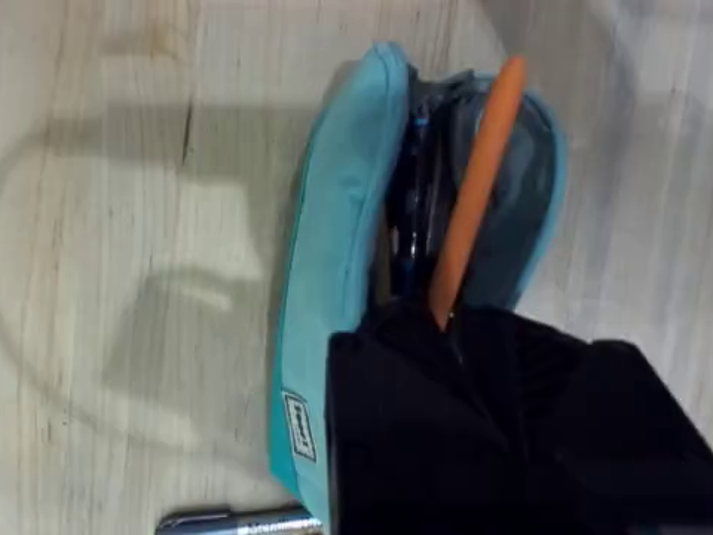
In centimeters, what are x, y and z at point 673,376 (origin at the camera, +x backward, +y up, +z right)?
(-35.0, -6.8, 19.7)

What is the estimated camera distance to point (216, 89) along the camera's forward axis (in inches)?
10.89

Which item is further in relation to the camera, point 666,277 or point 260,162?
point 666,277

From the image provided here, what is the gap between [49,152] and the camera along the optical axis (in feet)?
0.863

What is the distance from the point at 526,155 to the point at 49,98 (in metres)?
0.229

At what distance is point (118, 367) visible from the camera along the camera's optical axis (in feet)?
0.919

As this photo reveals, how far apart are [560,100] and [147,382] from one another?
27.8 cm

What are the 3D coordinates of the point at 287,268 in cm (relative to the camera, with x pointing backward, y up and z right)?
(-28.6, 0.0, -3.7)

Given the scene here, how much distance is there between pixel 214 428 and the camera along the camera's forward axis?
0.965ft

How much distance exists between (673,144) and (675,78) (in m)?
0.038

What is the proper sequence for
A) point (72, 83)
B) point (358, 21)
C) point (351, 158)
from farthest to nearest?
point (358, 21) → point (72, 83) → point (351, 158)

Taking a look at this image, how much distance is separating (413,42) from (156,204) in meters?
0.162

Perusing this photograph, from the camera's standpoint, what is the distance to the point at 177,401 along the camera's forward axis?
0.947ft

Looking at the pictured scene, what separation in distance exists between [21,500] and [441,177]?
278 mm

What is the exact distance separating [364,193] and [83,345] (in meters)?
0.176

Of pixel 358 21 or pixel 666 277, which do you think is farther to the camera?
pixel 666 277

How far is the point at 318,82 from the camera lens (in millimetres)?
287

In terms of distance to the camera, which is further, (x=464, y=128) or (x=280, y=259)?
(x=280, y=259)

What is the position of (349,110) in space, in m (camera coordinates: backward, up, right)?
(-0.226, 0.065, -0.003)

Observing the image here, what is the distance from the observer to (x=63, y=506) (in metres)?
0.282

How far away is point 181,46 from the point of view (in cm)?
27.1

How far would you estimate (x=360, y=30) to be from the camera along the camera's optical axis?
0.289 m

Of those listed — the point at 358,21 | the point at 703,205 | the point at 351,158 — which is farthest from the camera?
the point at 703,205
